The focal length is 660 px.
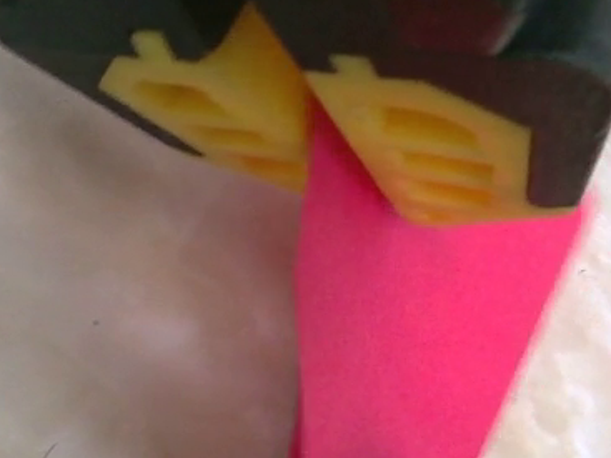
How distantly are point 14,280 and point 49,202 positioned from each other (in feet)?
0.056

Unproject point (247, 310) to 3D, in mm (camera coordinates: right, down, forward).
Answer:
(-12, 17, 133)

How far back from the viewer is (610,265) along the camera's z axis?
0.212 m

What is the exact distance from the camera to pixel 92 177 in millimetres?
128

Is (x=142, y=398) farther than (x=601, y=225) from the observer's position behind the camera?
No

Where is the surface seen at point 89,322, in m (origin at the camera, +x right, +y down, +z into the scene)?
(-0.038, 0.017, 0.115)

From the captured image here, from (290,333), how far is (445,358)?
0.032m

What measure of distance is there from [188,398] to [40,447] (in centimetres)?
2.7

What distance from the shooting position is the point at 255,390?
0.126 meters

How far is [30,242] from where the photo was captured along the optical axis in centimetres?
11.6

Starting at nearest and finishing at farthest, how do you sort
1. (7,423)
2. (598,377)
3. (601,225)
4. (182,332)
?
(7,423), (182,332), (598,377), (601,225)

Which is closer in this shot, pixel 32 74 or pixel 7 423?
pixel 7 423

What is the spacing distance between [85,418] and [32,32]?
68 mm

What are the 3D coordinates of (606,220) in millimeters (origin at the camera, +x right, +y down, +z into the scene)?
(104, -3, 223)

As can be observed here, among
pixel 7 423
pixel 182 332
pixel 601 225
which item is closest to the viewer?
pixel 7 423

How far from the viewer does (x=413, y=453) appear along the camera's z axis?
124mm

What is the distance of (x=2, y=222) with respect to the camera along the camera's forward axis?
11.6cm

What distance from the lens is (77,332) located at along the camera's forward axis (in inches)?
4.47

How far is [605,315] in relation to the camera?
19.8 cm

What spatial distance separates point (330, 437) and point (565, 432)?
0.293 feet

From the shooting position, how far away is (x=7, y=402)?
0.103 m

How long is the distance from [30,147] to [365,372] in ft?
0.247

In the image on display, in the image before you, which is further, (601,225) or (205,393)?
(601,225)
